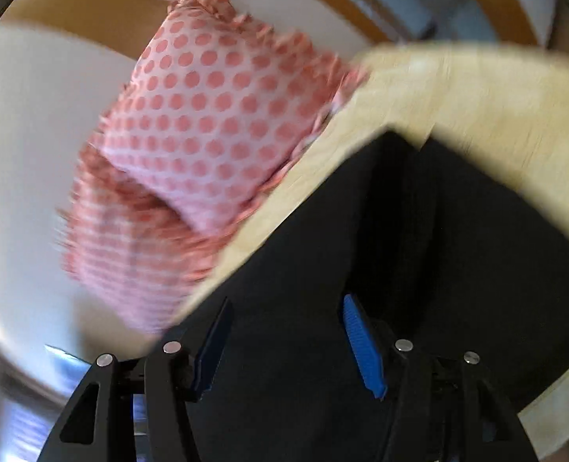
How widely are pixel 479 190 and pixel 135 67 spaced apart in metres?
0.560

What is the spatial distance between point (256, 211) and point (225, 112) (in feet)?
0.569

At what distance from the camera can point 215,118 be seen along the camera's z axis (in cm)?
34.5

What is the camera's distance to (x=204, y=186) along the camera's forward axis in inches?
16.05

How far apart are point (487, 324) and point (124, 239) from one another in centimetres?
66.1

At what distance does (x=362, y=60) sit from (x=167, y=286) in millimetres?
659

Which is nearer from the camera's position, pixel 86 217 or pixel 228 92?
pixel 228 92

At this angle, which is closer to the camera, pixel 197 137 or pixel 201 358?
pixel 201 358

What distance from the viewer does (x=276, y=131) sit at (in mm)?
355

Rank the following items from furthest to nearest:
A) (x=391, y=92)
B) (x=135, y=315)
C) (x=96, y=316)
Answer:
(x=96, y=316), (x=135, y=315), (x=391, y=92)

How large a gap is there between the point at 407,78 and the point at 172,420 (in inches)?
13.21

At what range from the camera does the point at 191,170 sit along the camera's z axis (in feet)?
1.284

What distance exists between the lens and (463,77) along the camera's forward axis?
0.148 meters

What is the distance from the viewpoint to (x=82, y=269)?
0.574 meters

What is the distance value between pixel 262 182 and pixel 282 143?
0.249 ft

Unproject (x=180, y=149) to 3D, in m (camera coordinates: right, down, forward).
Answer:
(-0.179, -0.140, 0.372)

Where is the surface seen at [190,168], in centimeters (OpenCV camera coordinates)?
(-16.3, -10.9, 39.0)

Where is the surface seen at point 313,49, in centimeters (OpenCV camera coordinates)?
(5.3, -34.2, 35.9)

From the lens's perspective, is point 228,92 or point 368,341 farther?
point 228,92

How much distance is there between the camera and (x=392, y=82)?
0.239 metres

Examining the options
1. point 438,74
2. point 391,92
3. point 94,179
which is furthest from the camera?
point 94,179

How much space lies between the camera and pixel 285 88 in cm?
33.0

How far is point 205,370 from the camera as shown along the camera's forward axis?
7.1cm
